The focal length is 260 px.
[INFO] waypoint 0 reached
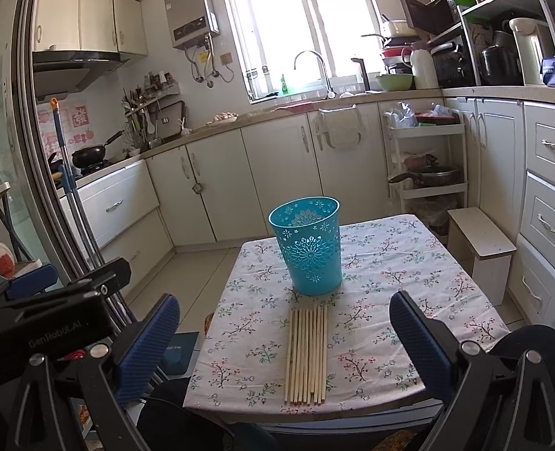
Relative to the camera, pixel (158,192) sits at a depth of 160.9 cm.
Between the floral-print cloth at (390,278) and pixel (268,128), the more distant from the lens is pixel (268,128).
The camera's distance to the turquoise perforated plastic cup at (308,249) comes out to 42.8 cm.
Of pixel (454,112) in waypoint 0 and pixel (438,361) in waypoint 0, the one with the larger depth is pixel (454,112) in waypoint 0.
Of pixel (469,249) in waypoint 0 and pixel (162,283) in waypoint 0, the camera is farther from pixel (162,283) in waypoint 0.
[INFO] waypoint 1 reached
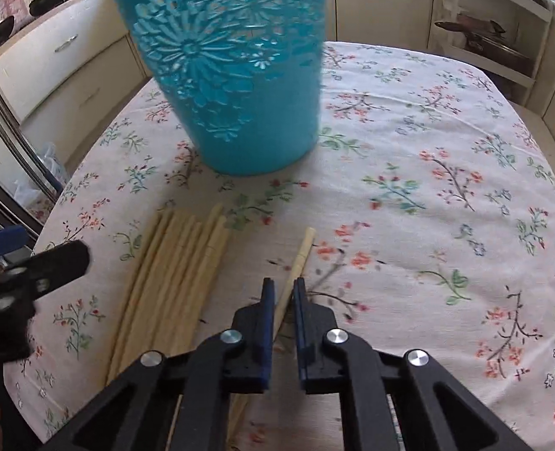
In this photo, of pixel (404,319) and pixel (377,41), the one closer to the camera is pixel (404,319).
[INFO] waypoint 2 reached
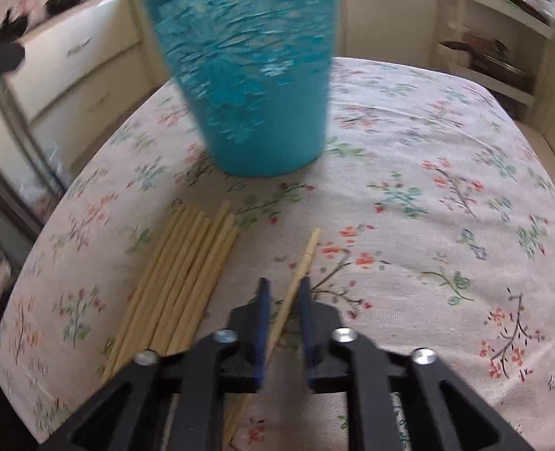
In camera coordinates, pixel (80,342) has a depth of 11.6 cm.
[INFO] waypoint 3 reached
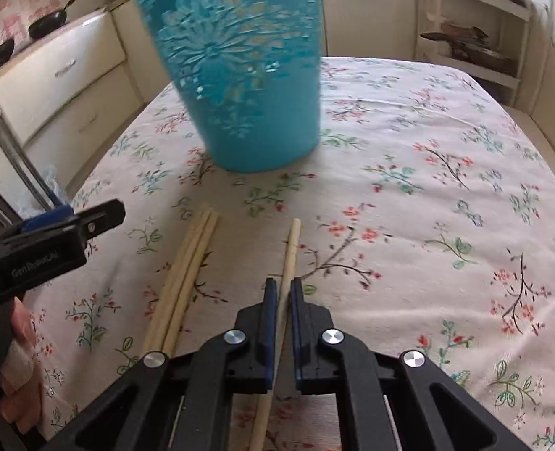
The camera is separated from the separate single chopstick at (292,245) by 14.6 cm.
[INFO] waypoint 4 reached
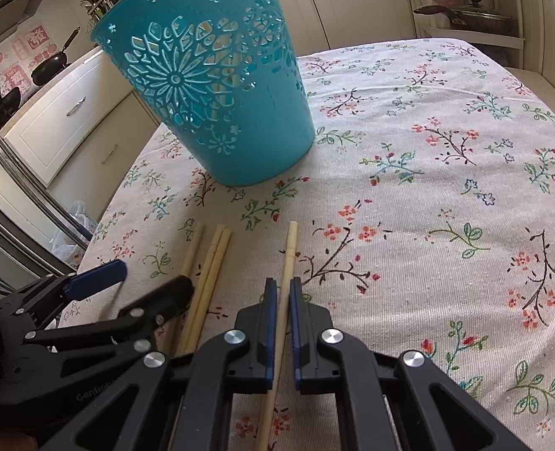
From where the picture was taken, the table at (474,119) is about 14.9 cm away.
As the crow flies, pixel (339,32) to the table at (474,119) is 93.6 cm.
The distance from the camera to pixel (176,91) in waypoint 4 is 12.6 cm.
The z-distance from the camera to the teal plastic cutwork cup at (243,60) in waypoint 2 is 10.7 cm.
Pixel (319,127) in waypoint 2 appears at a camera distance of 16.9 cm.
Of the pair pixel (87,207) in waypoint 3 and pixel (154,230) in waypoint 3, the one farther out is pixel (87,207) in waypoint 3.
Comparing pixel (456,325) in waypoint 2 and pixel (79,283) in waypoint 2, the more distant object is pixel (79,283) in waypoint 2.
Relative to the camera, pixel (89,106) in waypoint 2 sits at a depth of 92.0 cm.
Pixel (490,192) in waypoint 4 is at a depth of 11.3 cm.
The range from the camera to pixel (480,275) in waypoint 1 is 11.3 cm.
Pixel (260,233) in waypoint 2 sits 15.4 cm from the camera.
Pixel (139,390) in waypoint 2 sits 4.9 cm from the camera.
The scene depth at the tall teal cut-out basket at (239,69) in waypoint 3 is 12.2 cm.
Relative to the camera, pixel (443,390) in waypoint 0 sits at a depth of 6.1 cm.
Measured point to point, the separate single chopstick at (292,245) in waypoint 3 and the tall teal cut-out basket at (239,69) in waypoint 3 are 10.4 cm apart.
